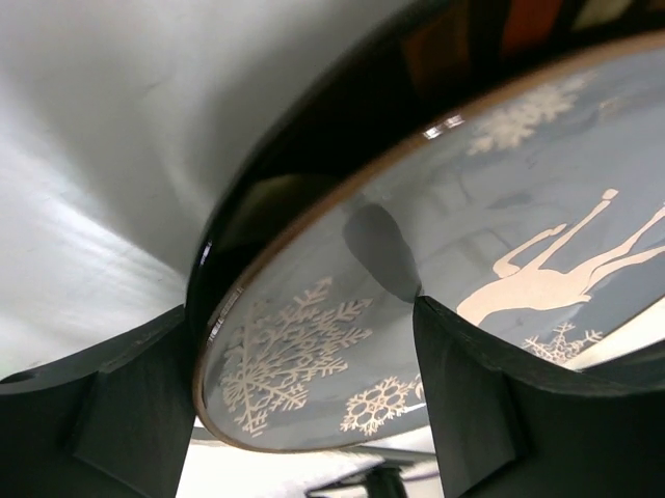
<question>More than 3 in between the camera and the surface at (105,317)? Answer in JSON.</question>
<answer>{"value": true}</answer>
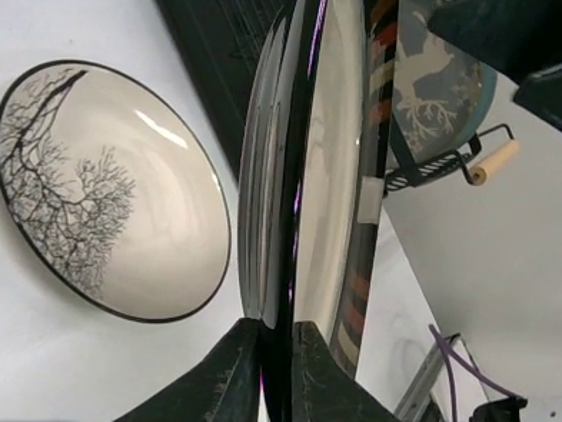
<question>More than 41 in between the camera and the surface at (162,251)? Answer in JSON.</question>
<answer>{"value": false}</answer>
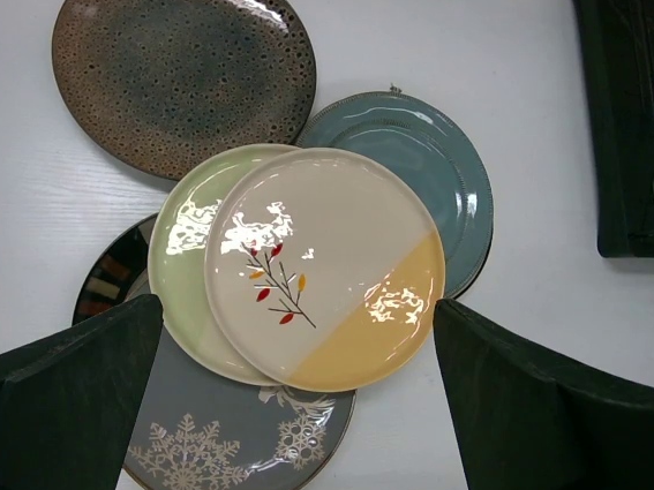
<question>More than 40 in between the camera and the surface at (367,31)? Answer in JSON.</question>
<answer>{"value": false}</answer>
